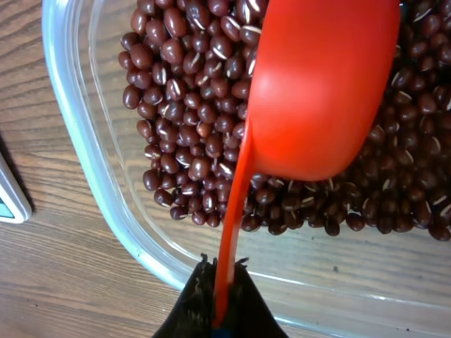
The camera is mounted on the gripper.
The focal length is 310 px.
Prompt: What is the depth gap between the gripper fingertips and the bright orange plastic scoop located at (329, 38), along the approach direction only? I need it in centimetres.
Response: 0.7 centimetres

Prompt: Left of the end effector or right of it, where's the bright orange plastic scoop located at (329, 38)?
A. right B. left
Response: A

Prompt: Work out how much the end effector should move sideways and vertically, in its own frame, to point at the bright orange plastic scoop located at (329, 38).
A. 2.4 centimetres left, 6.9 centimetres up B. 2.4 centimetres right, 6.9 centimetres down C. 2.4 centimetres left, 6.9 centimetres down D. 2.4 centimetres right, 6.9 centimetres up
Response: D

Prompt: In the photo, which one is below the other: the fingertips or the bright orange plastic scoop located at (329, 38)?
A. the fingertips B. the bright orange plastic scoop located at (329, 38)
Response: A

